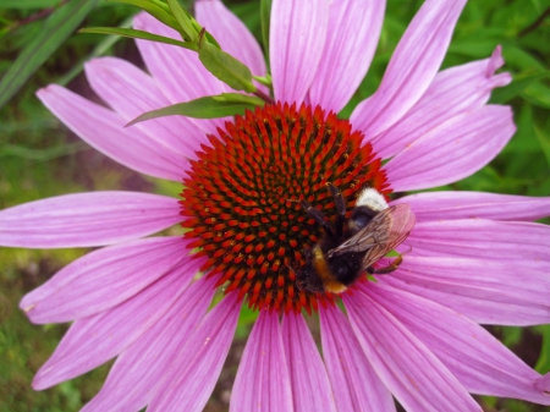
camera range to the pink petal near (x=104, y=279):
12 cm
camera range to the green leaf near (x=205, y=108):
11 cm
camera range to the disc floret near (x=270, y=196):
12 cm
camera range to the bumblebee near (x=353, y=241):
11 cm
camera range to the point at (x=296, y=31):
13 cm
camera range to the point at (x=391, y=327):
12 cm
